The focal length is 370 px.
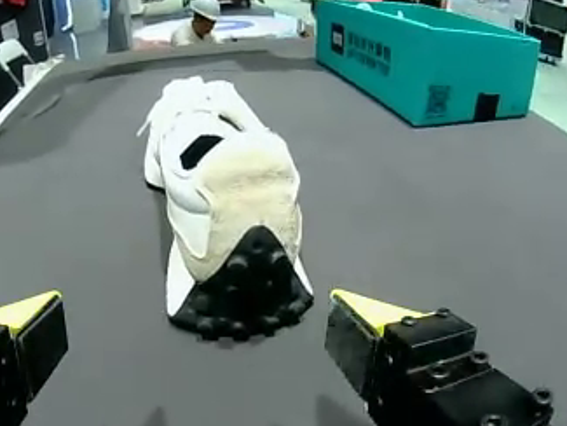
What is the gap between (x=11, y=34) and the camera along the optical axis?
1572mm

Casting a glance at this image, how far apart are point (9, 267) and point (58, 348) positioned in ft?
0.64

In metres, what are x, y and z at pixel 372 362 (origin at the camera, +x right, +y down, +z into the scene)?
(0.026, 0.040, 0.093)

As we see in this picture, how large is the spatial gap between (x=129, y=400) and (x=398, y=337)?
0.16 metres

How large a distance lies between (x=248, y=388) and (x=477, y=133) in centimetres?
47.7

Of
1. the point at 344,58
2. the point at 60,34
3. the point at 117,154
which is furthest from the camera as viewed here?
the point at 60,34

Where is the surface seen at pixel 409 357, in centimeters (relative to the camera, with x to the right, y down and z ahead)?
(3.0, 3.3, 7.8)

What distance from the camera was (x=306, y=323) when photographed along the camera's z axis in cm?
23.2

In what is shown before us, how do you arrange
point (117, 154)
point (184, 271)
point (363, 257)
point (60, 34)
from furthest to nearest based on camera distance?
point (60, 34)
point (117, 154)
point (363, 257)
point (184, 271)

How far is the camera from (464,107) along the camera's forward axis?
1.630ft

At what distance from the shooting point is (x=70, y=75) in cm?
67.4

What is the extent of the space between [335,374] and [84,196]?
27.9 centimetres

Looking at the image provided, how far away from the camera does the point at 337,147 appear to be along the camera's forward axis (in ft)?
1.41

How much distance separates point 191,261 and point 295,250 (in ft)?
0.19

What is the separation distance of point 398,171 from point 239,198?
26.7cm

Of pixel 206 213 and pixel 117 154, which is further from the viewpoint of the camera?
pixel 117 154

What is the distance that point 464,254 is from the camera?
0.29 m

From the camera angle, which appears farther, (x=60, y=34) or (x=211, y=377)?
(x=60, y=34)

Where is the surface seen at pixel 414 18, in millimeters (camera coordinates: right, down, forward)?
(344, -446, 772)

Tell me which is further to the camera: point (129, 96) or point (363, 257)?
point (129, 96)

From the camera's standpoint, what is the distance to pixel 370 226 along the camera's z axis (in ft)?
1.04

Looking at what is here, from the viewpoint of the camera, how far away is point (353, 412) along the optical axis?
183 mm

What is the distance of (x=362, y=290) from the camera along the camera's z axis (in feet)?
0.84
